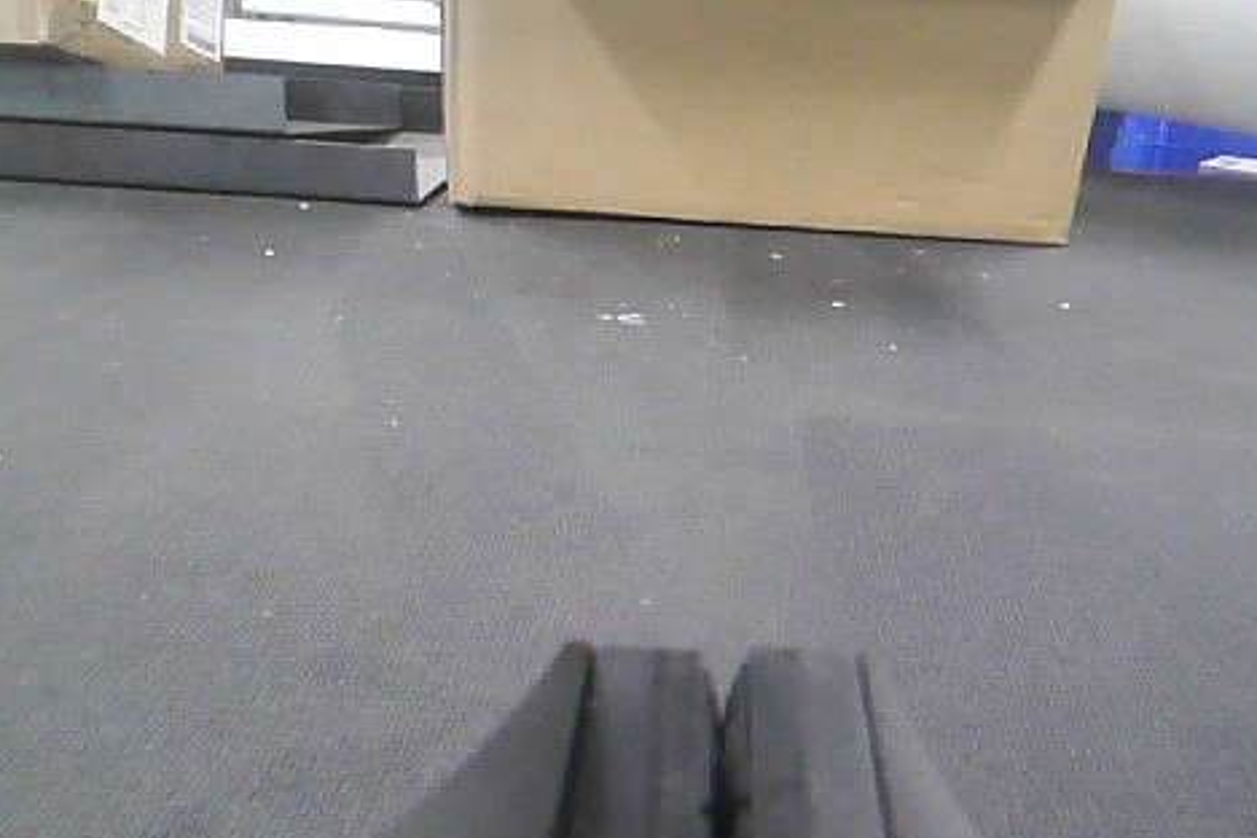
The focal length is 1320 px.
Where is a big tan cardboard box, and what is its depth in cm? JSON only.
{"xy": [774, 49], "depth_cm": 90.1}
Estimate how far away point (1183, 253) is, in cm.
96.4
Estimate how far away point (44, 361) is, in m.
0.613
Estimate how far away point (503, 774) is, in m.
0.094
